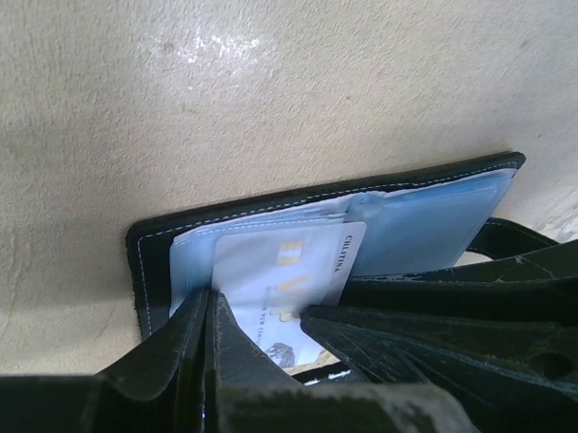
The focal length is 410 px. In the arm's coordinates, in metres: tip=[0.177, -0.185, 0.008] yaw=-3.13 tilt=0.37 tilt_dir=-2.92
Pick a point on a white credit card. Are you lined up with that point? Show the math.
White credit card: pixel (280, 268)
Spot straight below the gripper: (202, 286)
Offset right in the image ≈ 0.026 m
Offset up in the image ≈ 0.010 m
Image right, in the arm's axes = (cos(yaw), sin(yaw)) = (cos(-3.13), sin(-3.13)) = (-1.000, -0.012)
Image up, in the arm's axes = (-sin(yaw), cos(yaw)) = (0.012, -1.000)
Move = offset right * image right + offset up * image up = 0.026 * (-1.000, -0.012) + 0.010 * (0.012, -1.000) = (-0.026, -0.010) m
Target = tip + move = (0.177, -0.185) + (-0.026, -0.010) = (0.151, -0.195) m
Length of the move = sqrt((-0.026)^2 + (-0.010)^2) = 0.028 m
Lined up (within 0.02 m)? 0.028 >= 0.02, so no
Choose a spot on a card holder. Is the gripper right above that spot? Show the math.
Card holder: pixel (151, 235)
Spot straight below the gripper: (202, 286)
Offset right in the image ≈ -0.017 m
Offset up in the image ≈ 0.038 m
Image right, in the arm's axes = (cos(yaw), sin(yaw)) = (cos(-3.13), sin(-3.13)) = (-1.000, -0.012)
Image up, in the arm's axes = (-sin(yaw), cos(yaw)) = (0.012, -1.000)
Move = offset right * image right + offset up * image up = -0.017 * (-1.000, -0.012) + 0.038 * (0.012, -1.000) = (0.017, -0.038) m
Target = tip + move = (0.177, -0.185) + (0.017, -0.038) = (0.194, -0.223) m
Length of the move = sqrt(0.017^2 + (-0.038)^2) = 0.042 m
Lined up (within 0.02 m)? 0.042 >= 0.02, so no
